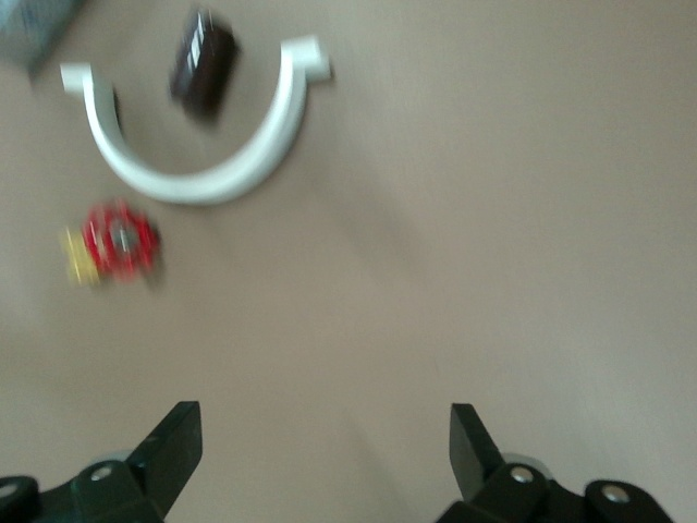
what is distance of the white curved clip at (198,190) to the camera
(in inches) About 11.3 inches.
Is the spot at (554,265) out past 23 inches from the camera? no
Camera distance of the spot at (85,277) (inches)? About 12.4 inches from the camera.
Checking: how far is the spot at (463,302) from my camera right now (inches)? Its depth is about 10.9 inches.
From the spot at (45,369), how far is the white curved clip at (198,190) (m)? Estimated: 0.217 meters.
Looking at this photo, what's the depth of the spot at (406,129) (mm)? The depth is 277 millimeters.
